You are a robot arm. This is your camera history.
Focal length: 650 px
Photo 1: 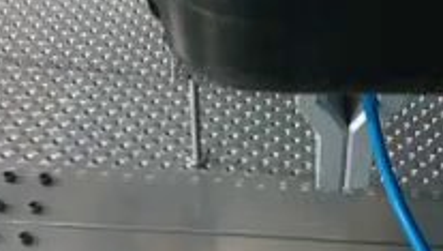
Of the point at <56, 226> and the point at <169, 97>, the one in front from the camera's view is the point at <56, 226>.
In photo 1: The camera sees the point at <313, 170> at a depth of 610 millimetres.
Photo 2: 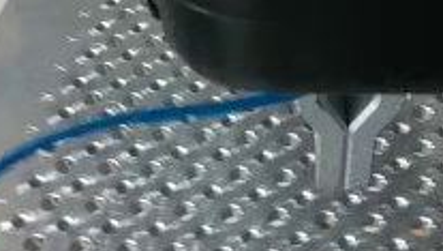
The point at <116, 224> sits 284 millimetres from the camera.
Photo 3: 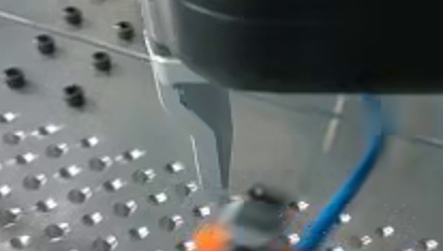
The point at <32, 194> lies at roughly 285 millimetres from the camera.
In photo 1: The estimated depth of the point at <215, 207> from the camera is 582 millimetres.
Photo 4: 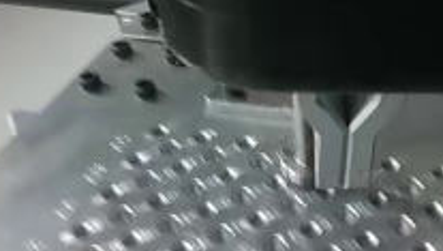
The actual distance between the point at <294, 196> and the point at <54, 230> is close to 90 millimetres.
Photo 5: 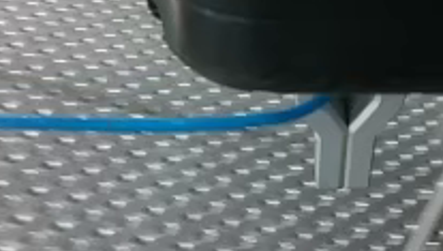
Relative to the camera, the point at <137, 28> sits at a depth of 481 millimetres.
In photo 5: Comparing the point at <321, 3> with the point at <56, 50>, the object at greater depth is the point at <56, 50>.
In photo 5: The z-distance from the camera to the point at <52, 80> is 429 millimetres.
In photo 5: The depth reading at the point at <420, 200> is 379 millimetres.
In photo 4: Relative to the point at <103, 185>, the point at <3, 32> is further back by 1550 millimetres.
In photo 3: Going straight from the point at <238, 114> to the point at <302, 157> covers 42 millimetres.
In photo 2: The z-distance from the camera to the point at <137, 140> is 309 millimetres.
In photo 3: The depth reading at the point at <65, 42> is 366 millimetres.
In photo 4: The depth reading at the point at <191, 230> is 238 millimetres.
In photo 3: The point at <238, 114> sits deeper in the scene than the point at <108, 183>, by 46 millimetres.
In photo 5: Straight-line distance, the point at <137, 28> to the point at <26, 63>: 83 millimetres.
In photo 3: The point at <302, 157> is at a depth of 322 millimetres.
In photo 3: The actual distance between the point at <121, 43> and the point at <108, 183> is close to 104 millimetres.
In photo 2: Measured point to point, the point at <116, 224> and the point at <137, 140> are 44 millimetres apart.
